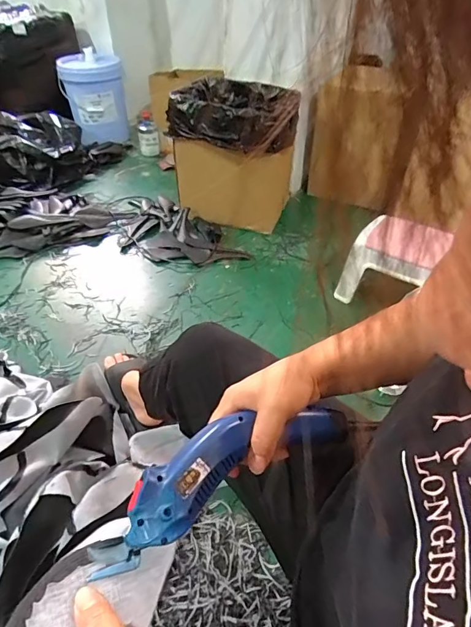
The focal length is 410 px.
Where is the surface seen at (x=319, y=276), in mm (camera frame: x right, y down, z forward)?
(268, -118, 1290)

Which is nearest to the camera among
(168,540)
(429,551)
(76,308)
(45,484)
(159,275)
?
(429,551)

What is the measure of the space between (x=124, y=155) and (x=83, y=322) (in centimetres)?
110.4

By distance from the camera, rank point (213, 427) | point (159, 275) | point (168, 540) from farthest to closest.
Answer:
point (159, 275), point (213, 427), point (168, 540)

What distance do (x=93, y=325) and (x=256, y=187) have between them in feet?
3.223

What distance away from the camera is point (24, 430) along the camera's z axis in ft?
2.389

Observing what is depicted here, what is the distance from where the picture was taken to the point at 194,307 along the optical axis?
1177 millimetres

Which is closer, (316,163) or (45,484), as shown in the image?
(45,484)

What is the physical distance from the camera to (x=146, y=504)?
0.300 meters

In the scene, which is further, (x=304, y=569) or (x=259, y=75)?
(x=259, y=75)

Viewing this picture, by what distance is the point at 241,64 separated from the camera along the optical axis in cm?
137.8

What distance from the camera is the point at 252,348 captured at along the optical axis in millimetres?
534

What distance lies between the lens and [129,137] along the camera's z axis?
2151 mm

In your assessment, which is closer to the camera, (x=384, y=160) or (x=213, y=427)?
(x=213, y=427)

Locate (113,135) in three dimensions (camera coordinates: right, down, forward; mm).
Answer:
(-606, -883, 2010)

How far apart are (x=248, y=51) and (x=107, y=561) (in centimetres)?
152.4

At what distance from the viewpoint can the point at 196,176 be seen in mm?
1509

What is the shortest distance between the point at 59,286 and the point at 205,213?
680 mm

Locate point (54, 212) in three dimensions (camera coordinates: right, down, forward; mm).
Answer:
(-638, -357, 1428)

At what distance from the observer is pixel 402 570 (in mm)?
229

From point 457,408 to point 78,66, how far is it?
2032 millimetres

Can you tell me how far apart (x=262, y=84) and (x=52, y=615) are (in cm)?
155.9

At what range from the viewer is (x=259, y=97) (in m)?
1.393
